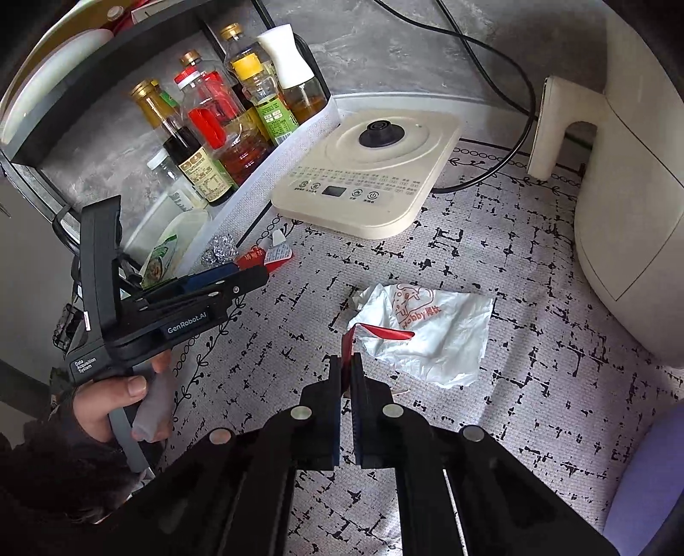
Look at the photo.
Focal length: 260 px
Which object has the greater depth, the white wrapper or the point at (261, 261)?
the point at (261, 261)
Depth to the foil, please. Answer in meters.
0.255 m
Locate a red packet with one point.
(274, 255)
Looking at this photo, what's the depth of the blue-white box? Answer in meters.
The camera can't see the blue-white box from here.
